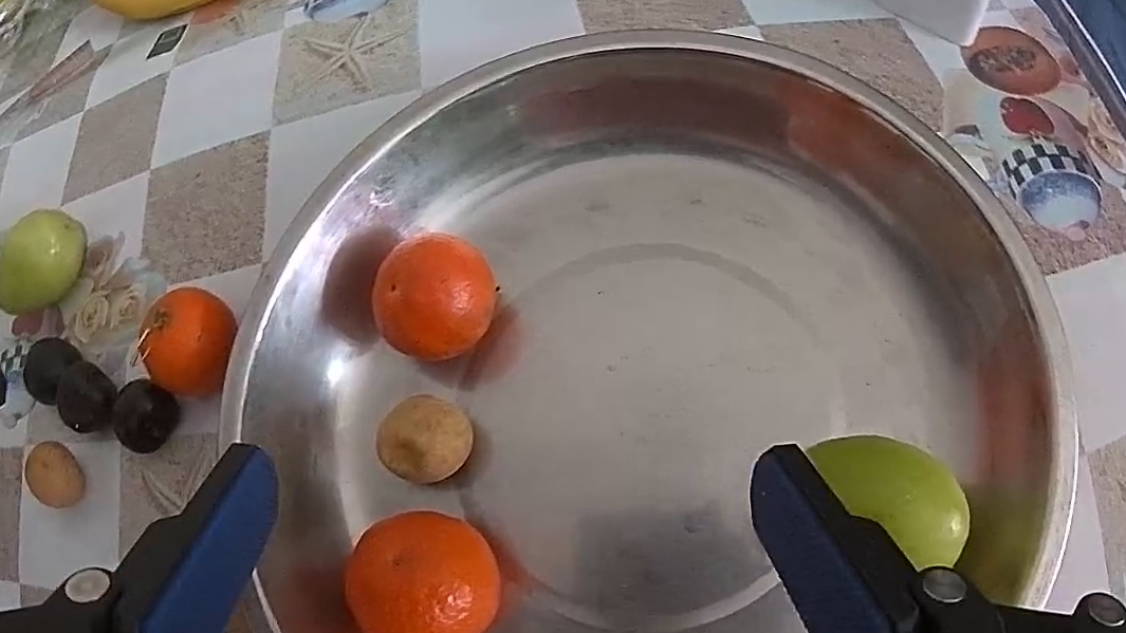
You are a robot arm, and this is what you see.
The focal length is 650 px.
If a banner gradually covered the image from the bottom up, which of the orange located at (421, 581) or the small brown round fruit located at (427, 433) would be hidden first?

The orange.

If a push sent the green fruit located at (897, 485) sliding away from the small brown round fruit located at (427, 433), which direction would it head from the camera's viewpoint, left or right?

Right.

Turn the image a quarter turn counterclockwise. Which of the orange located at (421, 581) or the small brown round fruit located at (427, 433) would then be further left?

The small brown round fruit.

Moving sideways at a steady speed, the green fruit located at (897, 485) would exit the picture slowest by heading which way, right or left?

Left.

